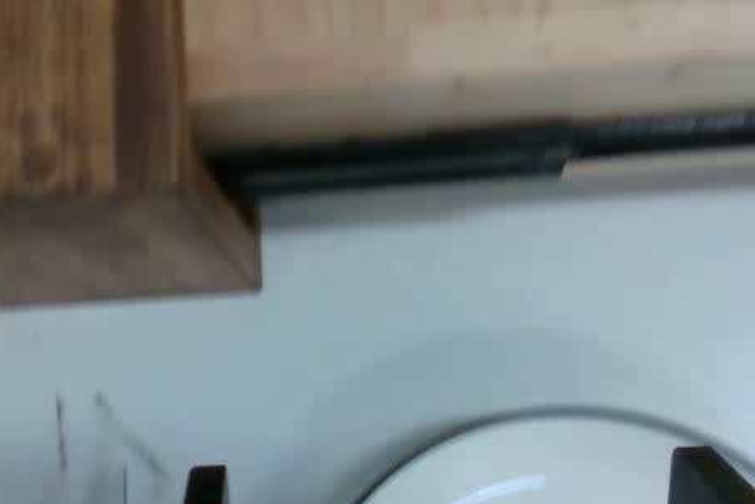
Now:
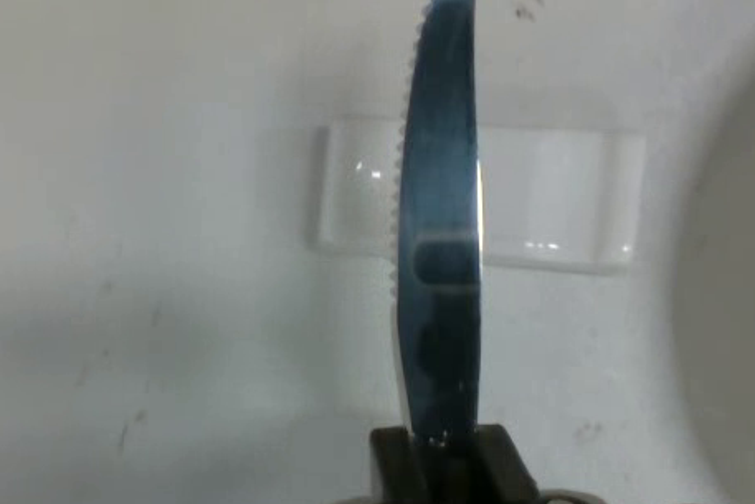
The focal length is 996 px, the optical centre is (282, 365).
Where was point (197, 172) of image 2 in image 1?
out of view
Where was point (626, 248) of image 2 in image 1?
out of view
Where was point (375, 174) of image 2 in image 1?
out of view
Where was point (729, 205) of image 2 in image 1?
out of view
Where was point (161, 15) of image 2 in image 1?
out of view
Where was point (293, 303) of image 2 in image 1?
out of view
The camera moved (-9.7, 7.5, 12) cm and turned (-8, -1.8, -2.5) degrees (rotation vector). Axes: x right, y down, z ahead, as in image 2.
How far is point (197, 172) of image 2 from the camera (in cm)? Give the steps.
Same point in image 1: out of view, so can't triangulate
Estimated depth: about 26.5 cm
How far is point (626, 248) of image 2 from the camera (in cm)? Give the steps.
Same point in image 1: out of view, so can't triangulate
Estimated depth: about 23.1 cm
